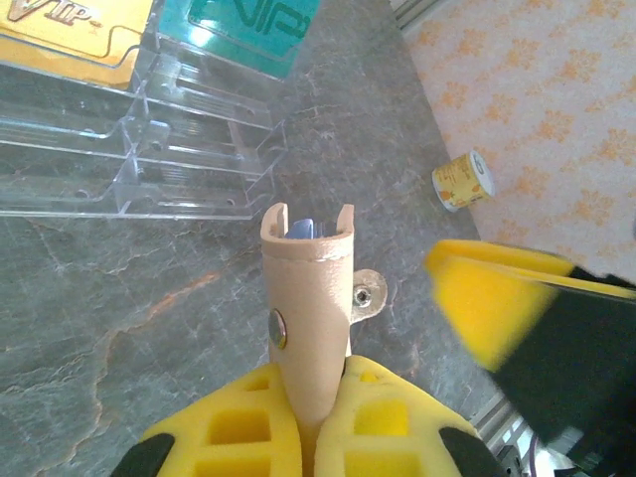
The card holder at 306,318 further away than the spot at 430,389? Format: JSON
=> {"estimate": false}
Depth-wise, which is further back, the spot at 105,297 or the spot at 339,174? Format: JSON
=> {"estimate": "spot at 339,174"}
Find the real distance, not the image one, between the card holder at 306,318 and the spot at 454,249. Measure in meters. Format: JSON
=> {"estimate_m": 0.13}
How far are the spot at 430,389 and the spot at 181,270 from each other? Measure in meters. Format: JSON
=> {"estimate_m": 0.28}
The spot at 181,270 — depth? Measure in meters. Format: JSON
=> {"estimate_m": 0.24}
